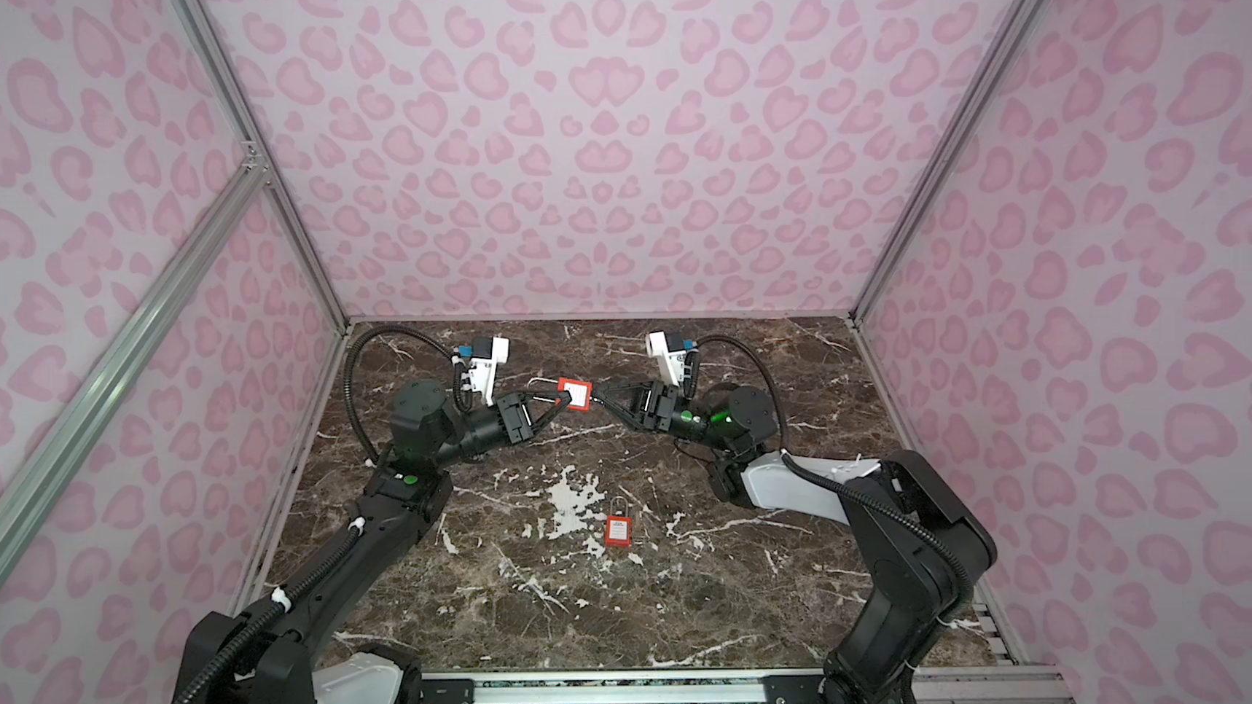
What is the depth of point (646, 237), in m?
1.114
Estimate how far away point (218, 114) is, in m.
0.864
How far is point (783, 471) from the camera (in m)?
0.636
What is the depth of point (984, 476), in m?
0.921
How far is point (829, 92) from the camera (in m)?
0.900
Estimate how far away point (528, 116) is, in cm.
93.2
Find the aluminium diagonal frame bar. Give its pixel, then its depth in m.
(28, 474), 0.546 m
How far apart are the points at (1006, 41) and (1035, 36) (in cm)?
3.3
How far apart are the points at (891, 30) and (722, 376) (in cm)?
63.3
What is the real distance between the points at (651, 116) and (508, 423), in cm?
60.5
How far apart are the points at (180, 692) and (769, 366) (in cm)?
104.6
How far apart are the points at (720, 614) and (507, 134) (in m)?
0.860
